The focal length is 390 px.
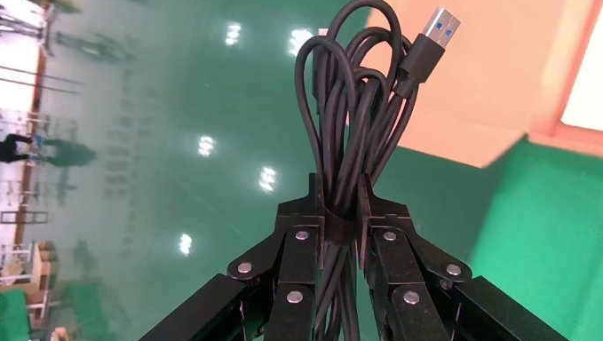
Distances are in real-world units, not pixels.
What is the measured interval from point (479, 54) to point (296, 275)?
14.92 inches

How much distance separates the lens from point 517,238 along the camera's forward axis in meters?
0.363

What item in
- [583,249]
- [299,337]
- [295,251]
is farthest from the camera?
[583,249]

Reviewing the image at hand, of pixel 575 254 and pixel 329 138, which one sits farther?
pixel 575 254

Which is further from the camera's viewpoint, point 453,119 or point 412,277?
point 453,119

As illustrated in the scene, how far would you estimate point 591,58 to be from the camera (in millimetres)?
326

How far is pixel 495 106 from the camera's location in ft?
1.254

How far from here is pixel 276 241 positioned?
0.123 m

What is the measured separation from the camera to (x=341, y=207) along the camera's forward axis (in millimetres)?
156

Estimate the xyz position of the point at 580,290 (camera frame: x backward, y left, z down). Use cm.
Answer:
(-32.2, -24.4, 10.5)

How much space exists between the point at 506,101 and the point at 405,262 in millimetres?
334

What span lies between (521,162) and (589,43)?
0.386ft

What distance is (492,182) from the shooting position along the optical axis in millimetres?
384

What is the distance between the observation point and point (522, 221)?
36.1cm

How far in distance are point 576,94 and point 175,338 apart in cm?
38.4

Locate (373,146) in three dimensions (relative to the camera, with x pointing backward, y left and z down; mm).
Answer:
(-155, -29, -10)

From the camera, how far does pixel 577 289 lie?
324 mm

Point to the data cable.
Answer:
[351, 131]
